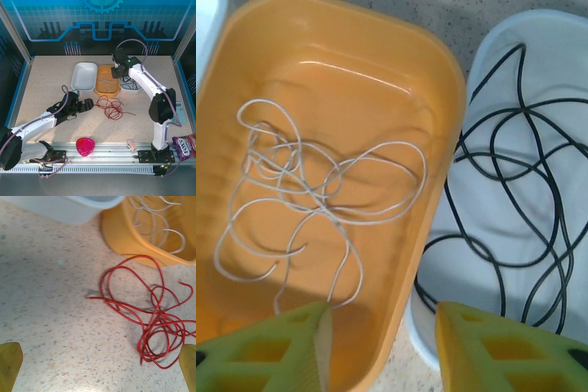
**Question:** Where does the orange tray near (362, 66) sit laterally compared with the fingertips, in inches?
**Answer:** left by 0.6 in

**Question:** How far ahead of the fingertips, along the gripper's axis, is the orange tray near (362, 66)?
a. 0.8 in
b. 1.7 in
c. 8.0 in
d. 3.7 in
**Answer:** c.

